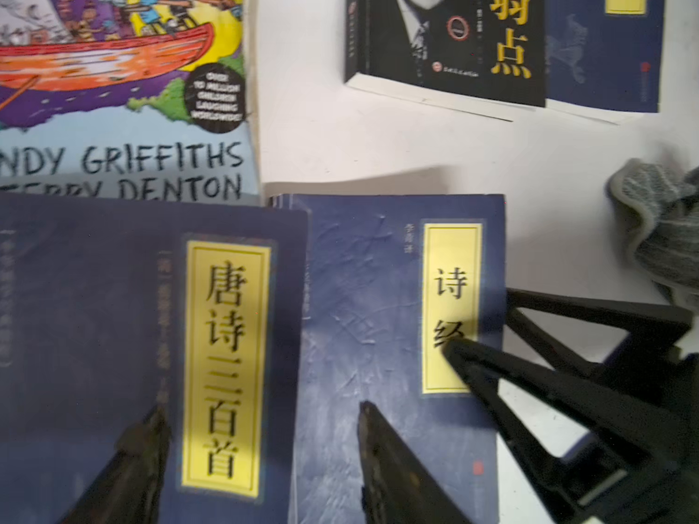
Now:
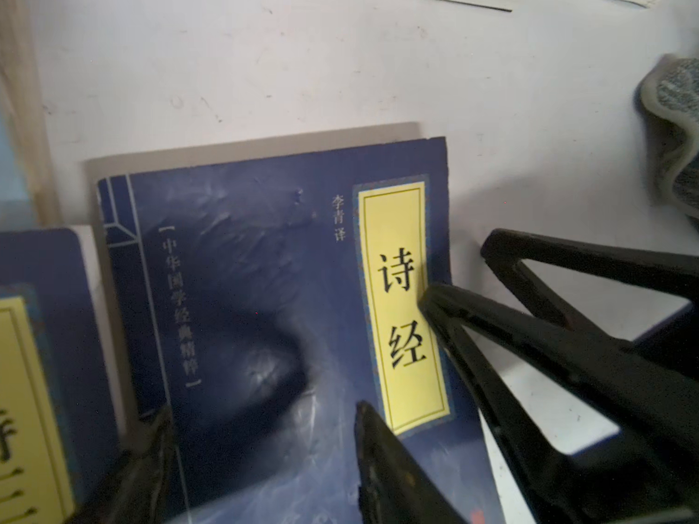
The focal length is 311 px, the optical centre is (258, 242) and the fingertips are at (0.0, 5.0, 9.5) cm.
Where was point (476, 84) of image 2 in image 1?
[486, 165]
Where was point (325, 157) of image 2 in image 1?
[403, 199]
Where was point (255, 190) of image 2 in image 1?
[357, 212]
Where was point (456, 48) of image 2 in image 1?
[474, 142]
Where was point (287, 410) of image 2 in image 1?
[357, 351]
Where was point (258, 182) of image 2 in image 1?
[359, 208]
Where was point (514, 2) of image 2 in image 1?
[515, 116]
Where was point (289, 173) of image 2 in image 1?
[379, 206]
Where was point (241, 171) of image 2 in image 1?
[351, 200]
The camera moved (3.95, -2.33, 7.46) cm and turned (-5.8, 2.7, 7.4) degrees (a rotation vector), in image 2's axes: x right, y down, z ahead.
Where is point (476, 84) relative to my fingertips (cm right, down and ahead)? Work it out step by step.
In image 1: (486, 165)
Lens distortion: small, but non-square pixels can throw off triangulation
Depth by eye ≈ 14.8 cm
Right of the camera ≈ 10.4 cm
Down from the camera ≈ -7.0 cm
Offset = (right, down, depth) - fingertips = (10.4, -7.0, 14.8) - (0.0, 5.0, 9.5) = (10.4, -12.0, 5.3) cm
Between the fingers? no
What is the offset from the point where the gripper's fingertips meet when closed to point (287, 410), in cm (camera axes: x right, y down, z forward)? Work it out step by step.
In image 1: (357, 351)
Lens distortion: small
Corrected for the turn = (357, 351) rotated by (5.8, -2.7, -7.4) degrees = (349, 304)
Shift in y = 304 - 410 = -106 px
Pixels from centre = 304 - 242 = 62 px
Depth = (focal length · move down - pixels from centre · move ahead) / shift = (311 · (-2.33) - 62 · 7.46) / (-106) = (-724.63 - 462.52) / (-106) = -1187.15 / (-106) = 11.2 cm
Right of the camera ≈ 1.0 cm
Down from the camera ≈ 5.7 cm
Offset = (right, down, depth) - fingertips = (1.0, 5.7, 11.2) - (0.0, 5.0, 9.5) = (1.0, 0.7, 1.7) cm
Between the fingers? maybe
